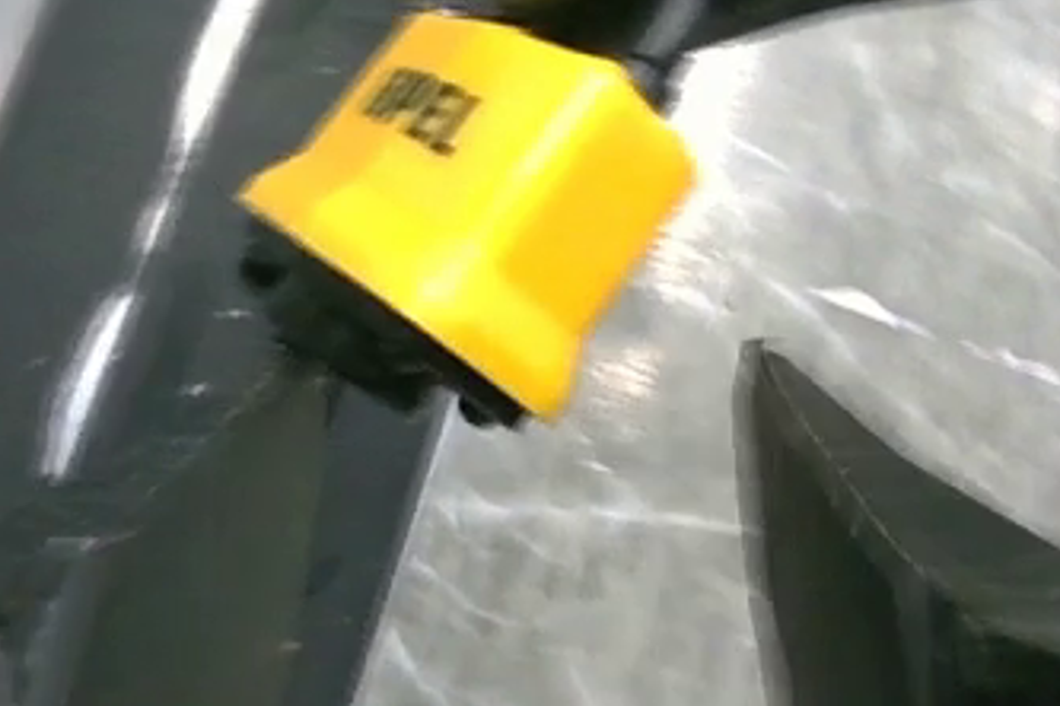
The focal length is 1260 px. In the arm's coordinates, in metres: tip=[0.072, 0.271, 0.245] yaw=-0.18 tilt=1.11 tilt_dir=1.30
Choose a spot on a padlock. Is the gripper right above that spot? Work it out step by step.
Padlock: pixel (475, 211)
Spot straight below the gripper: (522, 380)
Gap right in the image: about -0.009 m
Gap up in the image: about 0.014 m
Image right, in the arm's axes = (cos(yaw), sin(yaw)) = (cos(-0.18), sin(-0.18)) = (0.984, -0.179)
Image up, in the arm's axes = (-sin(yaw), cos(yaw)) = (0.179, 0.984)
Move = gap right * image right + gap up * image up = -0.009 * (0.984, -0.179) + 0.014 * (0.179, 0.984) = (-0.006, 0.015) m
New position = tip + move = (0.072, 0.271) + (-0.006, 0.015) = (0.066, 0.286) m
Length of the move = sqrt((-0.006)^2 + 0.015^2) = 0.016 m
Lined up (within 0.02 m)? 0.016 < 0.02, so yes
